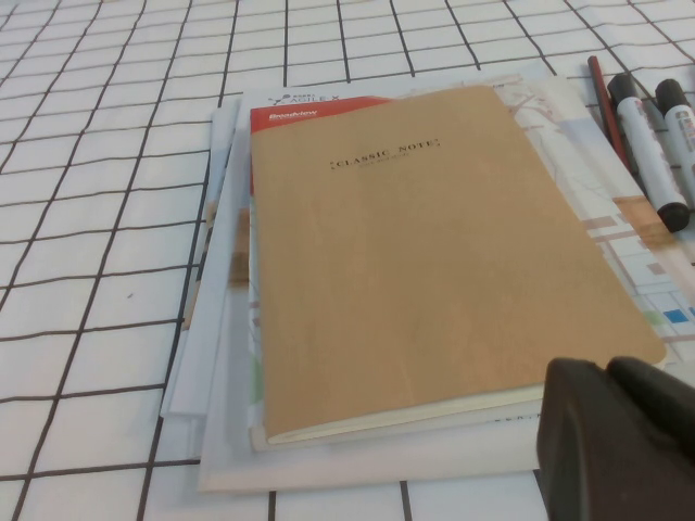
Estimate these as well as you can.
Q: quick check: pixel (25, 290) or the tan notebook near (434, 250) closer to cam?
1: the tan notebook near (434, 250)
2: pixel (25, 290)
A: 1: the tan notebook near (434, 250)
Q: How far away does pixel (171, 195) sit from the point where this was shot?
1: 39.7cm
2: 20.8cm
3: 10.9cm
4: 75.7cm
A: 1: 39.7cm
Q: Can you tell how far pixel (113, 299) is from the camera?
1: 48.5cm
2: 33.1cm
A: 2: 33.1cm
Q: Which is closer to the camera if you compare pixel (669, 363) and pixel (604, 185)?
1: pixel (669, 363)
2: pixel (604, 185)
A: 1: pixel (669, 363)
Q: Range to pixel (169, 396)?
1: 50.8cm
2: 14.2cm
3: 26.8cm
A: 3: 26.8cm
Q: Range to pixel (34, 504)?
1: 17.4cm
2: 36.0cm
3: 25.0cm
A: 3: 25.0cm
Q: In three-dimensional space, how far apart are pixel (34, 504) and the tan notebook near (434, 250)?
1: 44.0cm
2: 28.6cm
3: 12.1cm
4: 18.6cm
A: 4: 18.6cm
